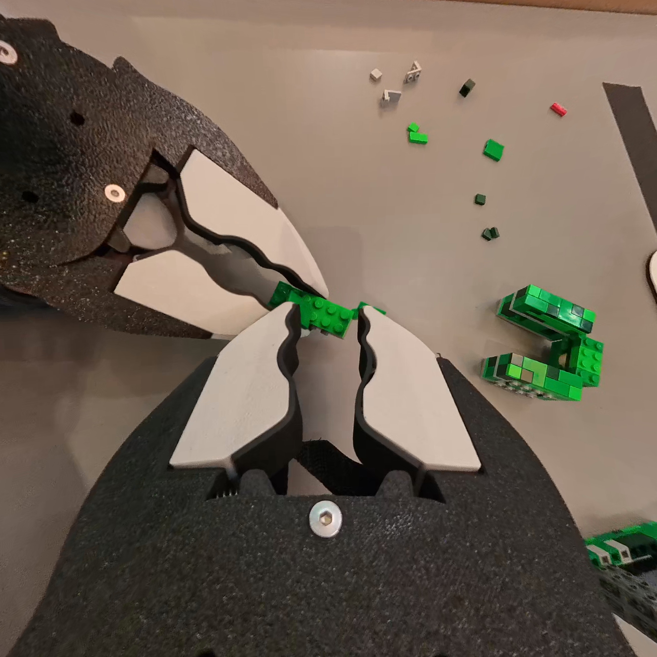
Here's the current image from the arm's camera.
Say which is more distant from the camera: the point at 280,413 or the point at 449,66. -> the point at 449,66
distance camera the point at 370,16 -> 261 mm
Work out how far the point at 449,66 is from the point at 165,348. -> 355 mm
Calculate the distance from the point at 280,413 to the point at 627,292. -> 332 mm
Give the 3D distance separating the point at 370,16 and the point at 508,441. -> 377 mm
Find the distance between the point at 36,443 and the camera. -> 164 mm
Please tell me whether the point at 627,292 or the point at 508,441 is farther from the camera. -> the point at 627,292
